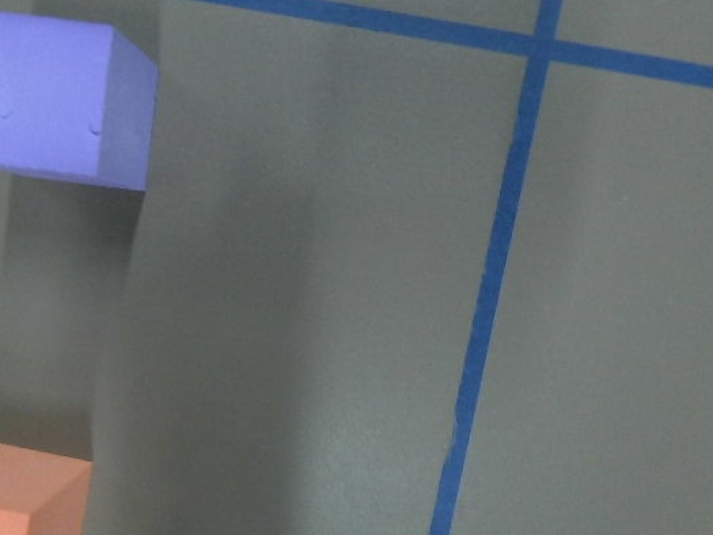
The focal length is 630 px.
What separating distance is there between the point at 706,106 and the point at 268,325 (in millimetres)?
230

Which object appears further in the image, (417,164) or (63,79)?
(417,164)

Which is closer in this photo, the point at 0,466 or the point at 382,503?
the point at 0,466

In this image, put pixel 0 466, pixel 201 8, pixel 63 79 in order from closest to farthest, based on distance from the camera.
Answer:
pixel 63 79, pixel 0 466, pixel 201 8

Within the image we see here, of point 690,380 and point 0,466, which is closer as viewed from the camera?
point 0,466

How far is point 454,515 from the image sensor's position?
1.008 feet

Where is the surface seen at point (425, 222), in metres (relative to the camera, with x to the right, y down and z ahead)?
(0.033, -0.022, 0.301)

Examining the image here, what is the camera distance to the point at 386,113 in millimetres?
299

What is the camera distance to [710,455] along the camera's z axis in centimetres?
31.0

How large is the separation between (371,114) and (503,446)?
0.172 m

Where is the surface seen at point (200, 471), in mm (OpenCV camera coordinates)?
(-77, 101, 303)

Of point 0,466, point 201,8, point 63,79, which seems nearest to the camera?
point 63,79

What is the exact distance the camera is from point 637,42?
300 millimetres

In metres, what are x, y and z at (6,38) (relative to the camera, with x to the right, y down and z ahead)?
(-0.133, -0.087, 0.234)

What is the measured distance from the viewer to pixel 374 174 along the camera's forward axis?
29.9cm

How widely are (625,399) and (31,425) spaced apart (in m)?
0.290

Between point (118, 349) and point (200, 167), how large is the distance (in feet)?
0.318

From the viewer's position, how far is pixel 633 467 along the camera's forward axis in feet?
1.013

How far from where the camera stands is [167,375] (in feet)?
0.986

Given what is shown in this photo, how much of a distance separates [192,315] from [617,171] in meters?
0.213

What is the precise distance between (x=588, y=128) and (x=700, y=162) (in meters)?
0.055

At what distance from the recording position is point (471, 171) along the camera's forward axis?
0.301 meters

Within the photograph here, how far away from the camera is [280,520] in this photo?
1.000 ft
